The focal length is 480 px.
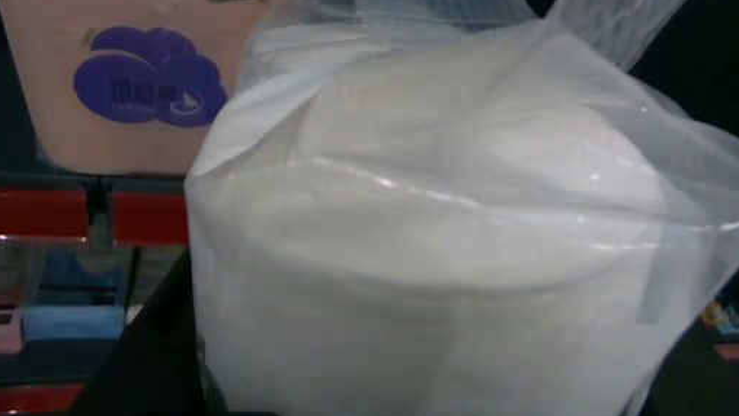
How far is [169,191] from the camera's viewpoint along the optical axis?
33.5 cm

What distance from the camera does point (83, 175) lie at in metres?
0.321

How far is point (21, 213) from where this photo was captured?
311mm

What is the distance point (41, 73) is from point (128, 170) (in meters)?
0.083

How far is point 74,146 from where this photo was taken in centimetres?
30.2

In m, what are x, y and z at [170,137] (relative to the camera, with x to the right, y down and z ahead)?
(-0.132, -0.046, 0.312)

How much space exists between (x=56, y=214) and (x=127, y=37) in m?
0.142

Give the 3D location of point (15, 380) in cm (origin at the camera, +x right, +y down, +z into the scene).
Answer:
(-44.5, 21.6, 58.4)

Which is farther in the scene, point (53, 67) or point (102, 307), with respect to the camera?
point (102, 307)

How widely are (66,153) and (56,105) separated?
0.039 m

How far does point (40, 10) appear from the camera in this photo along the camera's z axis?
23.5cm

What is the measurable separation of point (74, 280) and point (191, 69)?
493 mm

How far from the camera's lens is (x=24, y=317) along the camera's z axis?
1.948ft

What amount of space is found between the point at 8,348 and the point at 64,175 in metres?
0.418

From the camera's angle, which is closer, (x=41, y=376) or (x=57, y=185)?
(x=57, y=185)

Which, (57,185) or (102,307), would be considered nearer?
(57,185)

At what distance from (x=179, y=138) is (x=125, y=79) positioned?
0.173 ft

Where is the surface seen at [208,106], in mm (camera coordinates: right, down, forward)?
(-103, -64, 301)

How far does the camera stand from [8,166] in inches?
12.12

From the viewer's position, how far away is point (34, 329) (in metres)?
0.601

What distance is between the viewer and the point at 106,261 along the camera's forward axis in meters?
0.655
